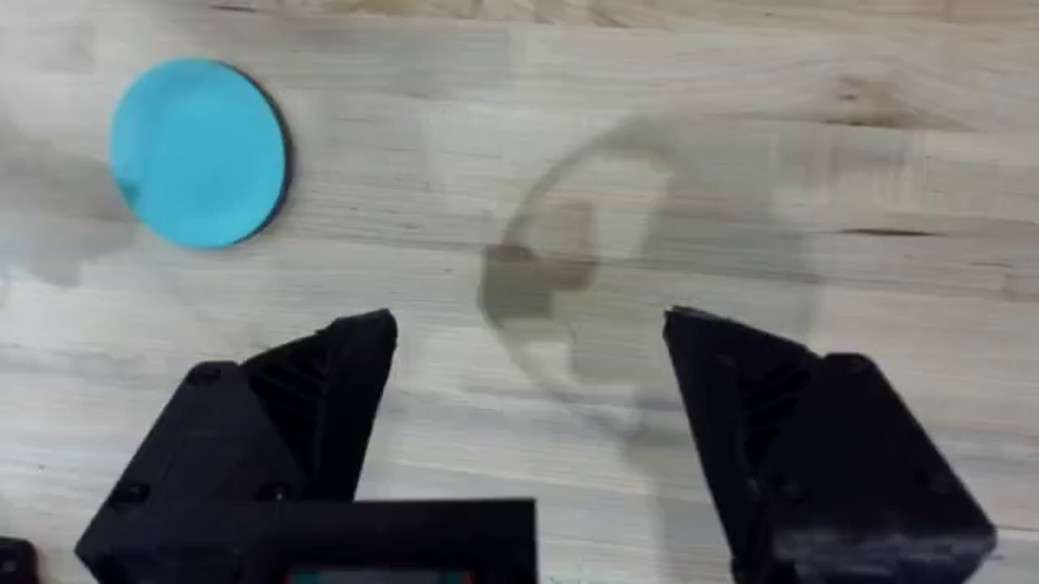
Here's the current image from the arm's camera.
[INFO] the flat plate width estimate: 12cm
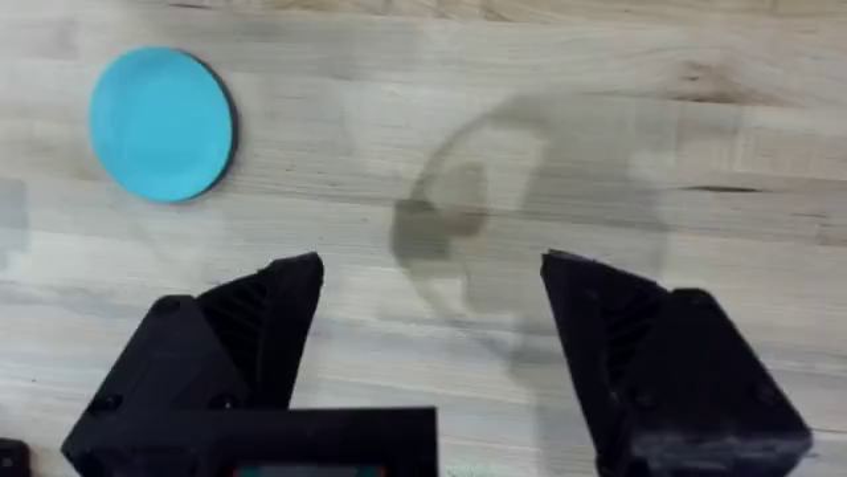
[INFO] the plate width estimate: 12cm
